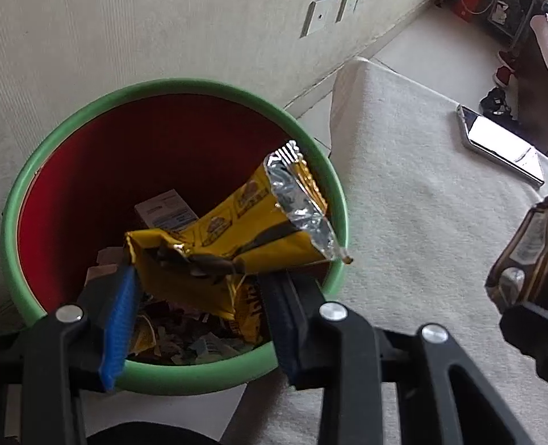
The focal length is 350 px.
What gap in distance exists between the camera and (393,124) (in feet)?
1.168

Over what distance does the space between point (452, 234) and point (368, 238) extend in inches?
3.83

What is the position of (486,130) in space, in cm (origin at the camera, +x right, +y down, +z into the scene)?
(28.9, -10.3, 38.9)

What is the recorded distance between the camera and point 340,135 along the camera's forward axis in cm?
35.9

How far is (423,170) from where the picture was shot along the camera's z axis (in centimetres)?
33.1

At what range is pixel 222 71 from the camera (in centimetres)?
53.0

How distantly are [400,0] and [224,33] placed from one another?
3.684ft

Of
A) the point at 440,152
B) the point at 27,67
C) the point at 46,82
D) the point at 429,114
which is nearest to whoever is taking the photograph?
the point at 27,67

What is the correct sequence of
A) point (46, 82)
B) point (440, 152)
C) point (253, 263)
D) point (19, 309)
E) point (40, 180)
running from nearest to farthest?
1. point (253, 263)
2. point (19, 309)
3. point (40, 180)
4. point (46, 82)
5. point (440, 152)

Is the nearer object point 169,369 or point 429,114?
point 169,369

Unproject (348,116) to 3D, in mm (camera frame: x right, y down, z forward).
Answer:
(87, -114, 371)

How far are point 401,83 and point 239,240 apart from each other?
0.391 meters

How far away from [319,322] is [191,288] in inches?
1.80

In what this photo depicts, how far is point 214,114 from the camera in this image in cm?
29.3

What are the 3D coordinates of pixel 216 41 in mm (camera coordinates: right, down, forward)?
(-78, -265, 458)

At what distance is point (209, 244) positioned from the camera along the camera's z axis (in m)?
0.109

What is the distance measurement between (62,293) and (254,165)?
0.689 feet

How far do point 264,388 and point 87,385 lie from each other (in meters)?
0.169

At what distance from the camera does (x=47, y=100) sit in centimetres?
29.1

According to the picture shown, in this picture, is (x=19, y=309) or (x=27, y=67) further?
(x=27, y=67)

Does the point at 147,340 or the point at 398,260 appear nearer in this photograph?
the point at 398,260

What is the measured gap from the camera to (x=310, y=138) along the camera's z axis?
0.268 metres

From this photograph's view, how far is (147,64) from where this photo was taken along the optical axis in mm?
380
